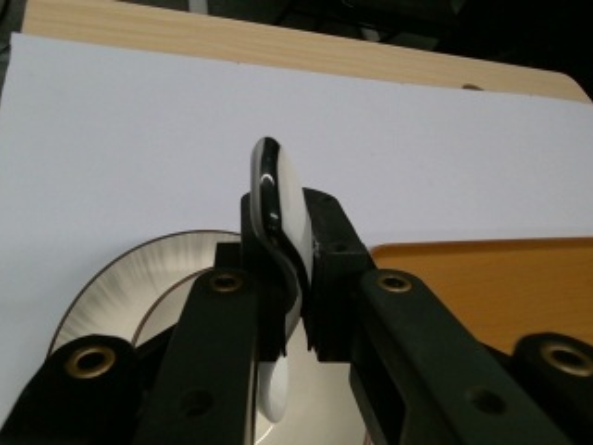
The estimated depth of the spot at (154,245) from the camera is 9.4 inches.
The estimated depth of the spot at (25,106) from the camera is 11.2 inches.
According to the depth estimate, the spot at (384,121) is 16.8 inches from the camera.
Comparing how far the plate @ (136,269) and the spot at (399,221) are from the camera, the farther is the spot at (399,221).
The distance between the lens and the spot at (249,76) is 15.2 inches.
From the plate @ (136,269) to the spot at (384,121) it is 11.8 inches.
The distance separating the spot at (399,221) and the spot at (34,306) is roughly 11.2 inches.
